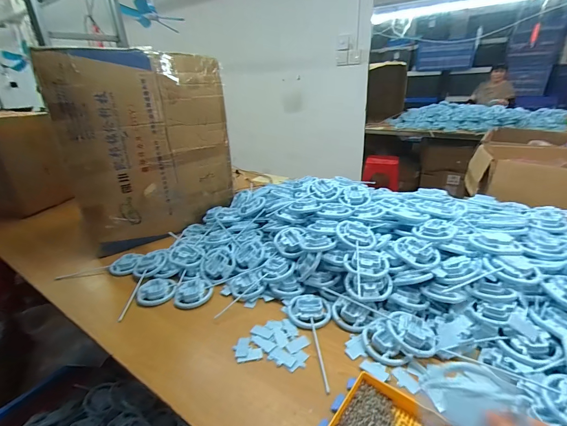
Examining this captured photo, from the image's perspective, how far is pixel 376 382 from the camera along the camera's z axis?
1.707 ft

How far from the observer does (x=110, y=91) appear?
920mm

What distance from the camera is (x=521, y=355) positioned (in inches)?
21.53

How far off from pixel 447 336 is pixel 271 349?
1.214ft

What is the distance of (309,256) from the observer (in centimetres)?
76.0

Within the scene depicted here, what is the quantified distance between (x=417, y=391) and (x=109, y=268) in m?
0.885

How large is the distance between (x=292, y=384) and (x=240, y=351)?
134mm

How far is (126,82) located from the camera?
3.085ft

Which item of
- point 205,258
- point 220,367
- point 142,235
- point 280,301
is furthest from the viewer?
point 142,235

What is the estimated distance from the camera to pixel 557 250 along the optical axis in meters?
0.685

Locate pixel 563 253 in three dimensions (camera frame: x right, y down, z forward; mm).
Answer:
(650, 94, 678)

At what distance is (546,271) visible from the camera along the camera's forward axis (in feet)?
2.163

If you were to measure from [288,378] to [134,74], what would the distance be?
38.85 inches

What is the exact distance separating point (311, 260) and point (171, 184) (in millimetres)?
602

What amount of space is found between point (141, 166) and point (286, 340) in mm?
725

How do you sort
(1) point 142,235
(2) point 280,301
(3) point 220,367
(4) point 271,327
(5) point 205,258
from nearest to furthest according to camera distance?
(3) point 220,367 → (4) point 271,327 → (2) point 280,301 → (5) point 205,258 → (1) point 142,235

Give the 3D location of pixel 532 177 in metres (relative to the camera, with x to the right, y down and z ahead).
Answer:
(1.226, -0.176, 1.440)

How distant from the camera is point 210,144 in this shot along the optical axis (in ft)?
3.633

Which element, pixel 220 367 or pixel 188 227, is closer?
pixel 220 367

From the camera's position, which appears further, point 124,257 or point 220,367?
point 124,257

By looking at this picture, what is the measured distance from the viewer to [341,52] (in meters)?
2.313

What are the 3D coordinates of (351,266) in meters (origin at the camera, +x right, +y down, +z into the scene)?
(0.164, 0.128, 0.706)

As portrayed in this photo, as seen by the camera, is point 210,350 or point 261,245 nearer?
point 210,350
